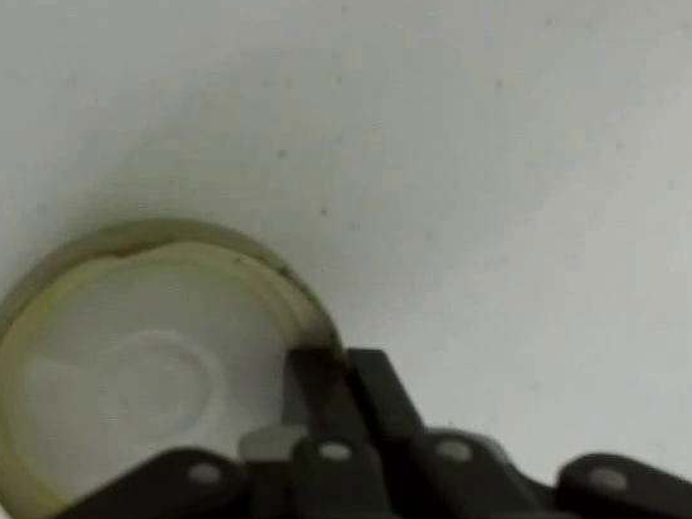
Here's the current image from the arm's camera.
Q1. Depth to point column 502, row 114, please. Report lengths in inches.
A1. 7.5 inches

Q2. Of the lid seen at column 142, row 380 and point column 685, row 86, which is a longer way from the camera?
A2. Point column 685, row 86

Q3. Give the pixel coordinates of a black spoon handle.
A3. There isn't a black spoon handle in this view.

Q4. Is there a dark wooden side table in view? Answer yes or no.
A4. No

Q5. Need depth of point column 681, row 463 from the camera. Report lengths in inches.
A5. 10.4 inches

